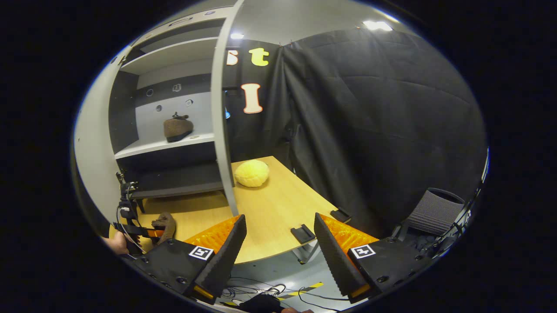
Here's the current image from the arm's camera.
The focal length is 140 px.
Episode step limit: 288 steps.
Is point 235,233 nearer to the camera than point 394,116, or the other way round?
Point 235,233.
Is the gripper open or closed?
Open
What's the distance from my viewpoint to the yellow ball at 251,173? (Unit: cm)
67.9 centimetres.
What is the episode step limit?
288 steps
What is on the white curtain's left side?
The curtain is black; colorful letters are there
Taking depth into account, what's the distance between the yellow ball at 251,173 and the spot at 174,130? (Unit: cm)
42.9 centimetres.
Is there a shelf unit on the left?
Yes, a grey one
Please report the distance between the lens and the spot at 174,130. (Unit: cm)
34.7 centimetres.
